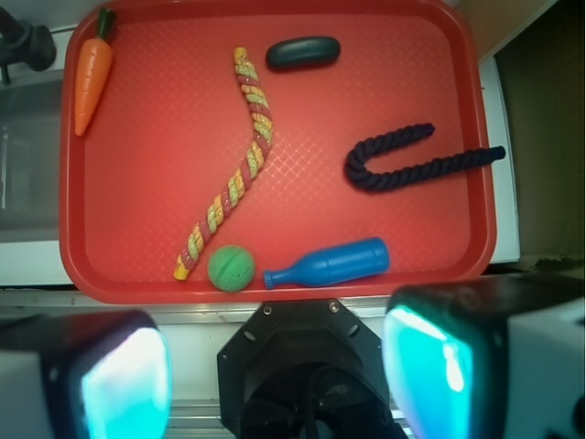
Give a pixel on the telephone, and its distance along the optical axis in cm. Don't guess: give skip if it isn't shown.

skip

Where along the depth axis is the red plastic tray seen at [311, 206], counting from the camera? (in cm) Digits only. Don't guess: give skip if it isn't shown.

29.1

